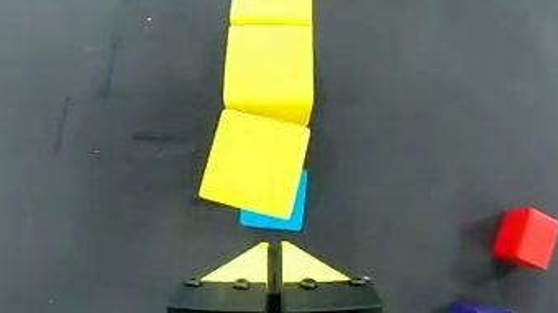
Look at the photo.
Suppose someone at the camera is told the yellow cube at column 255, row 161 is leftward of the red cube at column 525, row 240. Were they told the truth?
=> yes
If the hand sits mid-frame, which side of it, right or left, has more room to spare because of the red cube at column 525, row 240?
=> left
